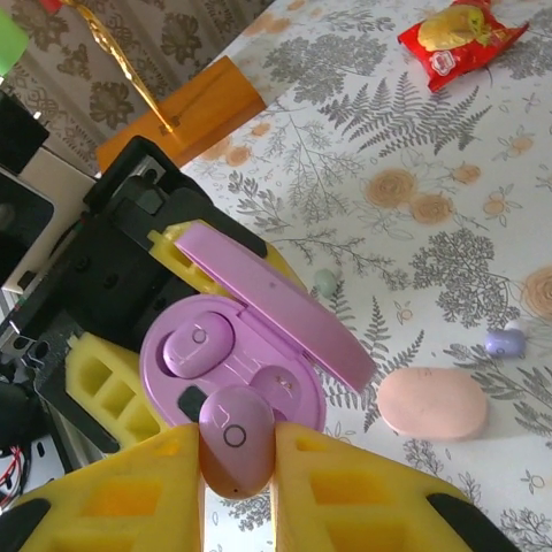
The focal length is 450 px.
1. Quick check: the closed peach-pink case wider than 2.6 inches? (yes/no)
no
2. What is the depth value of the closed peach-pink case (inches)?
Roughly 10.1 inches.
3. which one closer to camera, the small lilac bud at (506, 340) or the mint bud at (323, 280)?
The small lilac bud is nearer the lens.
